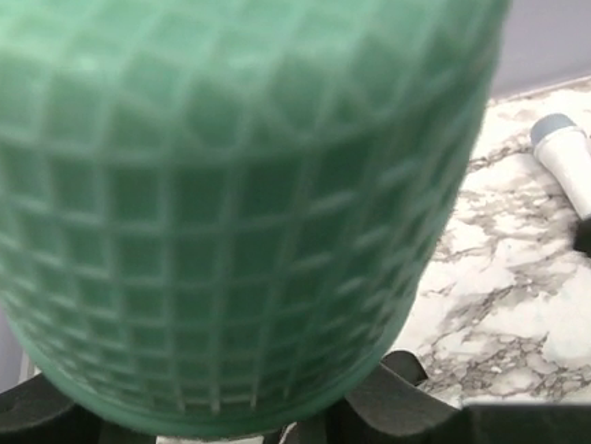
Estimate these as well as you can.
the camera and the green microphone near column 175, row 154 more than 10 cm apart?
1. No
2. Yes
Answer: 1.
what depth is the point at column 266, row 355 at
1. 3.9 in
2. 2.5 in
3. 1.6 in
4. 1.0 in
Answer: 2.
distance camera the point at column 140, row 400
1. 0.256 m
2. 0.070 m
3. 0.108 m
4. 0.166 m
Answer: 2.
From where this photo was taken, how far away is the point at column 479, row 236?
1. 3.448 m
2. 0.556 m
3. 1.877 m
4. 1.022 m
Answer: 2.
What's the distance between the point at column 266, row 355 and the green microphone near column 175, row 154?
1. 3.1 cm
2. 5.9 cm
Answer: 1.
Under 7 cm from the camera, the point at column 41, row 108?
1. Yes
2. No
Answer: 1.
